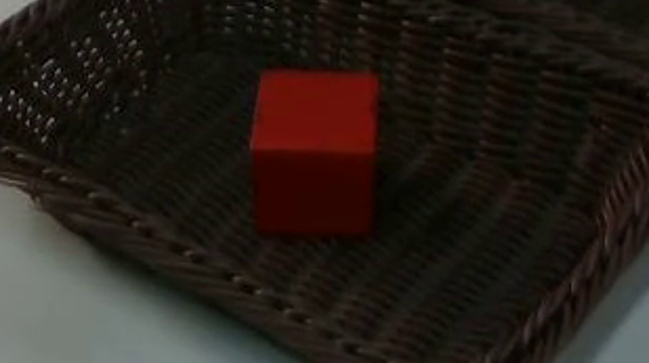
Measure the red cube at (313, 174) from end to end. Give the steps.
Actual size: about 6.7 cm
Opposite edges: (313, 72), (313, 233)
Size in the image = 233 - 72 = 161 px
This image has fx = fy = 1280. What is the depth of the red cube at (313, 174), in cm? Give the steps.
Depth = focal length * actual size / size in the image = 1280 * 6.7 / 161 = 53.3 cm
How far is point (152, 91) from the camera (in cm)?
61.2
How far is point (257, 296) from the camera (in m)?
0.45
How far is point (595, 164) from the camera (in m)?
0.54
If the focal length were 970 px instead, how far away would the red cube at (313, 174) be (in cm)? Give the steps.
Depth = focal length * actual size / size in the image = 970 * 6.7 / 161 = 40.4 cm
